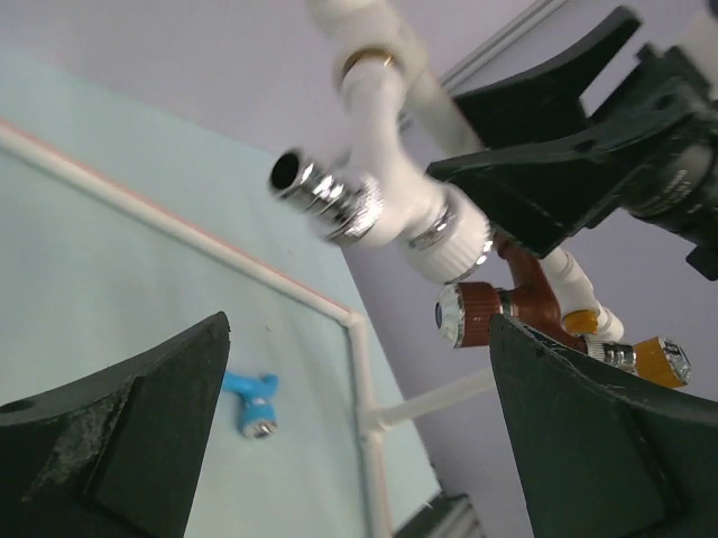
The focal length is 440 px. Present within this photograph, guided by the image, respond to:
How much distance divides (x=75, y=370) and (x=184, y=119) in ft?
1.545

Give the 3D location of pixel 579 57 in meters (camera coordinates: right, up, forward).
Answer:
(0.125, 0.124, 0.250)

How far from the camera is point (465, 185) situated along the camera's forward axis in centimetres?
23.5

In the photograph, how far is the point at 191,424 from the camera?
11.6 cm

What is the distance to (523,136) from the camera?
10.88 inches

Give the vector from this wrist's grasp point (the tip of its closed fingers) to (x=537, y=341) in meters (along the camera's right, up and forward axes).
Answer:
(0.047, 0.000, -0.036)

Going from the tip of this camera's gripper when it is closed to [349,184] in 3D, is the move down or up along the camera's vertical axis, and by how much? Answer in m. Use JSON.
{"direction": "up", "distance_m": 0.046}

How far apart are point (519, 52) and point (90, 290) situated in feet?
2.674

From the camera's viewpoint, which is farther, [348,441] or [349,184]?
[348,441]

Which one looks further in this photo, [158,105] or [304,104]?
[304,104]

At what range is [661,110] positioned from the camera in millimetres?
196

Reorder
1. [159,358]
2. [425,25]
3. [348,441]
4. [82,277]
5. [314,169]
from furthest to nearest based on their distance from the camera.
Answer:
[425,25], [348,441], [82,277], [314,169], [159,358]

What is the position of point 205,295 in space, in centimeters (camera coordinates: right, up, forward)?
(-20.3, -2.9, 56.5)

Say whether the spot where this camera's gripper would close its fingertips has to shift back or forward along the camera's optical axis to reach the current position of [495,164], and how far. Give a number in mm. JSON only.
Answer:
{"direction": "forward", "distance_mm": 75}

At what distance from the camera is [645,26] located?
2.342 feet

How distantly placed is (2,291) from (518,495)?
0.802 m

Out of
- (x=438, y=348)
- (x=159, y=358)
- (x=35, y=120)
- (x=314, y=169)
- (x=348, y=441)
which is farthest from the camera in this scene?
(x=438, y=348)

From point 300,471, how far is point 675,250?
24.87 inches

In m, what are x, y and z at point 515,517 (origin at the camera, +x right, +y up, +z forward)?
(0.270, -0.434, 0.769)

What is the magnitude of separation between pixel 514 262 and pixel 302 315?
0.485 metres

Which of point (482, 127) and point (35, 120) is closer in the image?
point (482, 127)

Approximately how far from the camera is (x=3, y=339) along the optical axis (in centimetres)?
36.4

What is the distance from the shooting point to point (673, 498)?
0.207 ft

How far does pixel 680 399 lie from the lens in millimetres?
76

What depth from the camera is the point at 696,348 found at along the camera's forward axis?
0.635m

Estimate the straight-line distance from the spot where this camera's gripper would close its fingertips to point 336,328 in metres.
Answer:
0.614
